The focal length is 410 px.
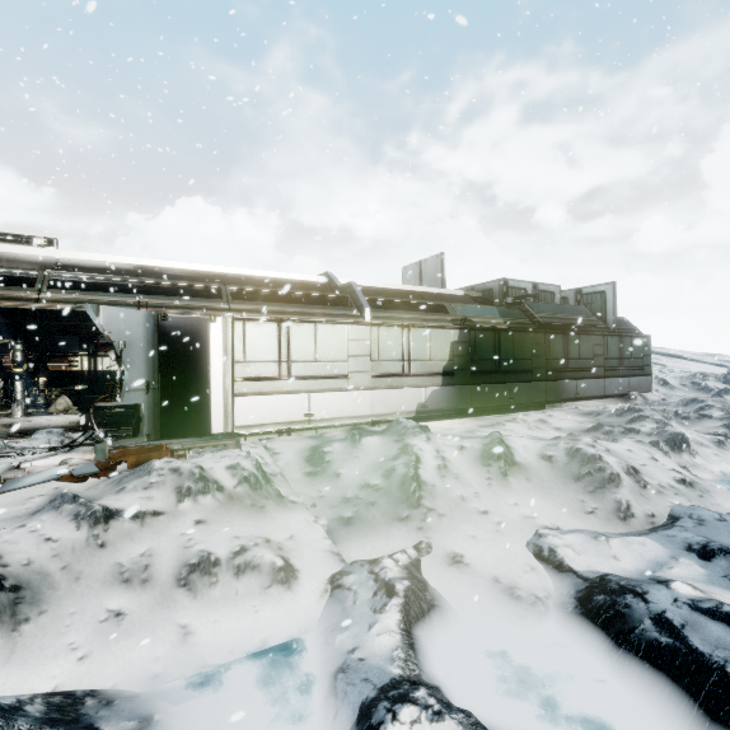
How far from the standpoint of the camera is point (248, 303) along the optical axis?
10283 mm

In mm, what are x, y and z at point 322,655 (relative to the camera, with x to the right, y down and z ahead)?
(-408, 2814, 3970)

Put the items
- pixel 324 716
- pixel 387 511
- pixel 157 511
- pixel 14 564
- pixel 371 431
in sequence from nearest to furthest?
pixel 324 716, pixel 14 564, pixel 157 511, pixel 387 511, pixel 371 431

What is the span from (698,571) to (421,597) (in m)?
3.49

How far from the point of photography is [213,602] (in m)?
4.48

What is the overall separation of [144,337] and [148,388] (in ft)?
3.46

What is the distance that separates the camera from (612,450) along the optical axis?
8440 millimetres

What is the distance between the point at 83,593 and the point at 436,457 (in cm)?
558

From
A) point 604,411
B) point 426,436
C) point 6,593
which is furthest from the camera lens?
point 604,411

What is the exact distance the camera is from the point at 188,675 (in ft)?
12.4

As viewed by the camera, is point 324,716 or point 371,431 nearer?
point 324,716

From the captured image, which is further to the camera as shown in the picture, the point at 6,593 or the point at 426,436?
the point at 426,436

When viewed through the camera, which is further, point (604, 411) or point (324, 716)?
point (604, 411)

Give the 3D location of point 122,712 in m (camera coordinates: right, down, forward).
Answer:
(-1.89, 2.72, 3.26)

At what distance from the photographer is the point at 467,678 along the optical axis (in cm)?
384

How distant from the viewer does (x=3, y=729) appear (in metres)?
2.73

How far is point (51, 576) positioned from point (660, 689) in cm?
588

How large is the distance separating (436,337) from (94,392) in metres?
12.7

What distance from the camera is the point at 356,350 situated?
1097cm

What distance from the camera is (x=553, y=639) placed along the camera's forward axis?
4.21 m

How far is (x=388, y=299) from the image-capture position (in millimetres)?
12760

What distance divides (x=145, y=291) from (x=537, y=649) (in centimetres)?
1374

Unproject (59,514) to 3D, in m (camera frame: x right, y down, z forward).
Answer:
(-3.67, 1.80, 5.01)
